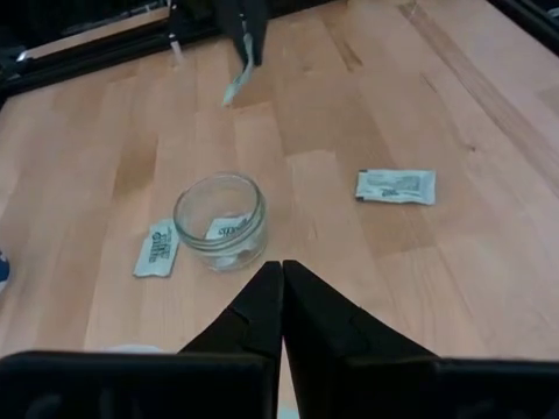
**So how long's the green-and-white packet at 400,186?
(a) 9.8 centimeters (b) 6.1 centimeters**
(b) 6.1 centimeters

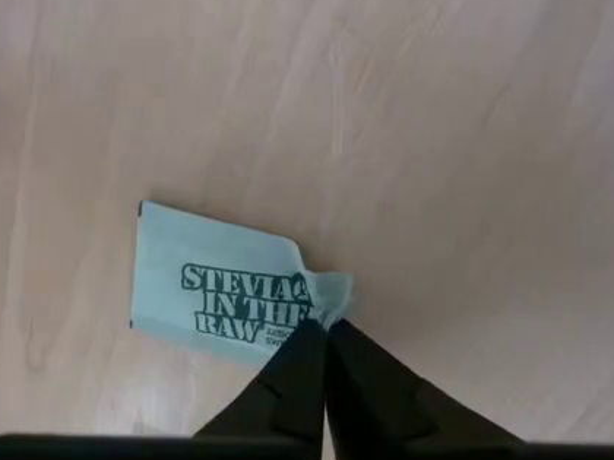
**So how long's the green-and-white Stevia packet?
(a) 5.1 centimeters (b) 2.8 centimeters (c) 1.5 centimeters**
(a) 5.1 centimeters

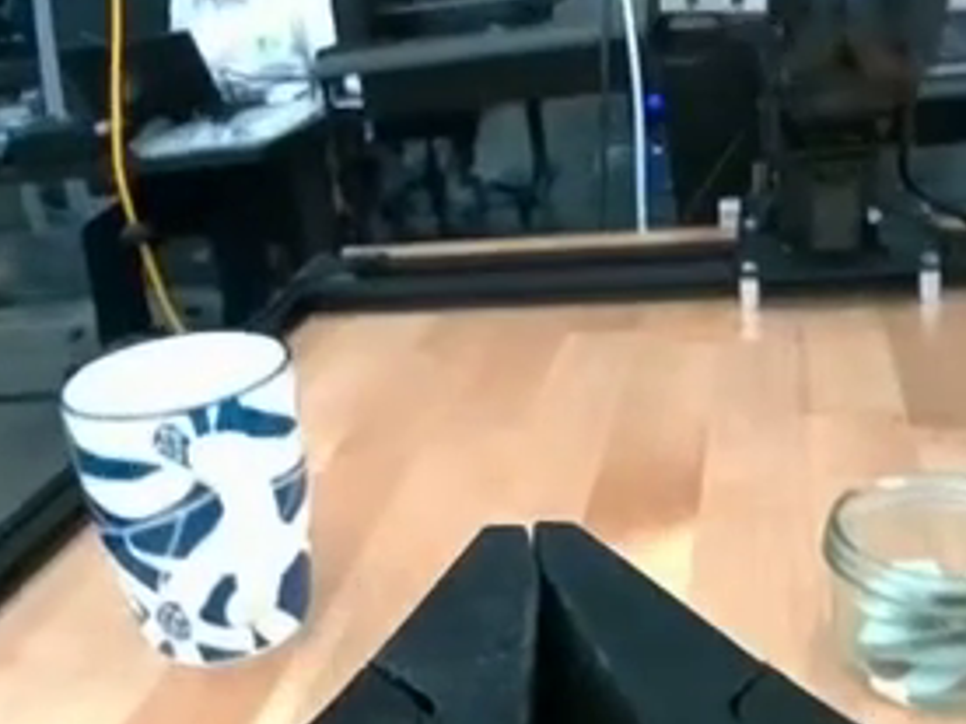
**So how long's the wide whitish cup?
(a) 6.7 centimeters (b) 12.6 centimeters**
(b) 12.6 centimeters

